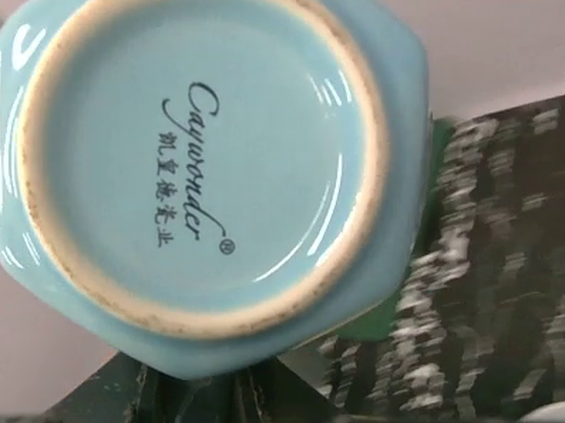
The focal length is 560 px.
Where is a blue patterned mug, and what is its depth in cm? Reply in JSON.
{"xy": [209, 116], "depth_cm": 7.5}
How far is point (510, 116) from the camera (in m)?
0.611
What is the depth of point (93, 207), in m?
0.076
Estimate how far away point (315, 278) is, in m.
0.075
